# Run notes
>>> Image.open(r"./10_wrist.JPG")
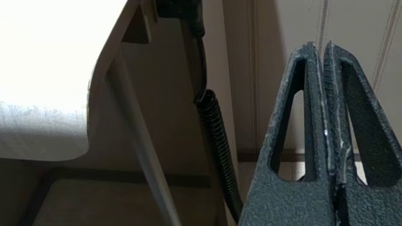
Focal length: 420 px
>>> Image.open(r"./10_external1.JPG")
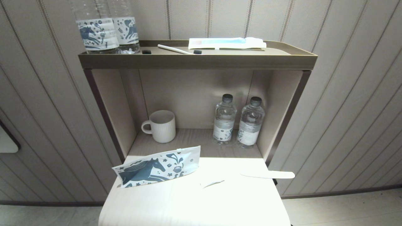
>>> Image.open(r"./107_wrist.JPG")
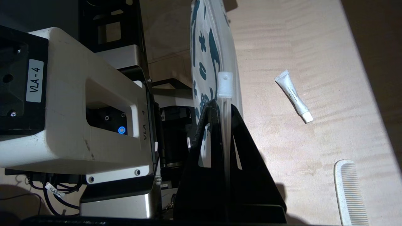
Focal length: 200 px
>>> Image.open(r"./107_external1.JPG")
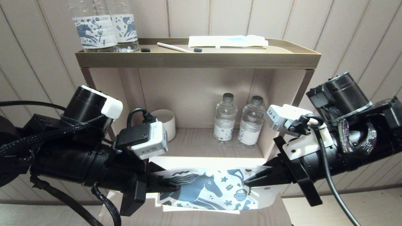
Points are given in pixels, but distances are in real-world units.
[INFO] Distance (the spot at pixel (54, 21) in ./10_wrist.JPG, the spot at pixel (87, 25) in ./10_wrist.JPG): 24 mm
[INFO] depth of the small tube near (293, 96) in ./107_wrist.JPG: 256 mm
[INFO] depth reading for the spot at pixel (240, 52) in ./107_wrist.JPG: 296 mm
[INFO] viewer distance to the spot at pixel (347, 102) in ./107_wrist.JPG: 254 mm
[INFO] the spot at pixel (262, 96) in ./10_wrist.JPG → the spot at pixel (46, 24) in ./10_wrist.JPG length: 702 mm
